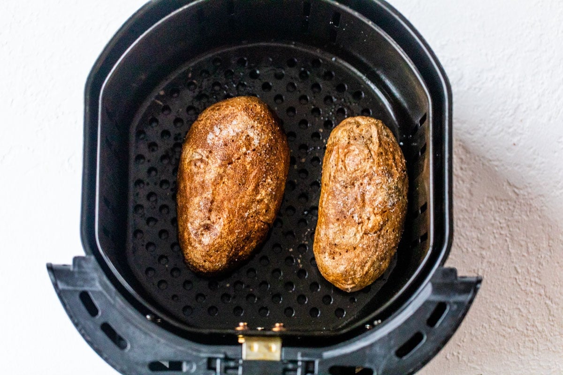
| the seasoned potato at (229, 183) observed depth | 51.4 cm |
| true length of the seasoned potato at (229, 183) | 12.7 cm |
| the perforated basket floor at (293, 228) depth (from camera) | 53.8 cm |
